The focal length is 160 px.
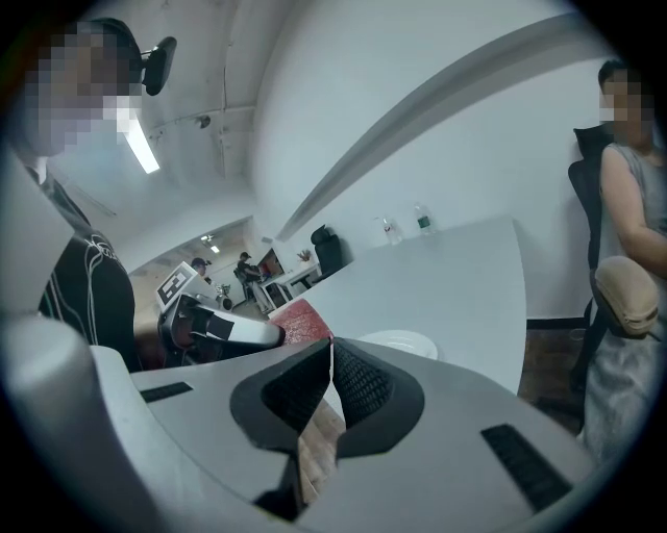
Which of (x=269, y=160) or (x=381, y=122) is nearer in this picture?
(x=381, y=122)

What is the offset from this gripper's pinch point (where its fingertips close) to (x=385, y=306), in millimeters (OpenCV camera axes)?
(147, 65, 306)

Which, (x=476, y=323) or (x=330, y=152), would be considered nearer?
(x=476, y=323)

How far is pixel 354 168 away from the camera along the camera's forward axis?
108.9 cm

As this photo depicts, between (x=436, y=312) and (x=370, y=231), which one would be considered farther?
(x=370, y=231)

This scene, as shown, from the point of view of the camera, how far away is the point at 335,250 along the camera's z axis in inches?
61.87

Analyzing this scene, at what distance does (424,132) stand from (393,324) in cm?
96.9

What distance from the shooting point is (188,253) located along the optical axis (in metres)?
3.99

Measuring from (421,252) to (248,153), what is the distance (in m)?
2.89

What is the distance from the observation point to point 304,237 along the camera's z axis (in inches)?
86.30

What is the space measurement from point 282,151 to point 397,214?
1.35 metres

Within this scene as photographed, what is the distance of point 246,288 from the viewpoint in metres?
3.65

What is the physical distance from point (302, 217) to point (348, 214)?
811 millimetres

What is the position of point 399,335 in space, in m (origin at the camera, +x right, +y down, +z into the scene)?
(0.124, 0.136, 0.270)

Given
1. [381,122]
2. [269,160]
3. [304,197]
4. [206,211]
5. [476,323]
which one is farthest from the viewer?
[206,211]

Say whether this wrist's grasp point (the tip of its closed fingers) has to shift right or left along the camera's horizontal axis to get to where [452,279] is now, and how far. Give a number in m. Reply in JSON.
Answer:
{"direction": "right", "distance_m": 0.322}

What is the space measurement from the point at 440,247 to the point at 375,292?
372 mm

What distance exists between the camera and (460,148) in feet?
1.80

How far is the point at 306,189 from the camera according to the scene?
1406 millimetres

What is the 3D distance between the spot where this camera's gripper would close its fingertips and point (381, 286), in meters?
0.47

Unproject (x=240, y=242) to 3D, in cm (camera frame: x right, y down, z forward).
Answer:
(-306.4, -71.2, 469.5)

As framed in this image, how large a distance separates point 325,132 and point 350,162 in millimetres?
290

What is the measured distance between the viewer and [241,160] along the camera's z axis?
90.01 inches

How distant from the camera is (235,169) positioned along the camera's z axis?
7.842ft

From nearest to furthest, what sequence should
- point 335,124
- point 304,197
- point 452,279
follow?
point 452,279, point 335,124, point 304,197

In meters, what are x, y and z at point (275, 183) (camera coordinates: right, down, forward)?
(-0.739, -1.018, 1.811)

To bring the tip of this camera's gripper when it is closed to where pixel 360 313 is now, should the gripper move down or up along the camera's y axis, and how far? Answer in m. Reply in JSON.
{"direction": "down", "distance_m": 0.092}
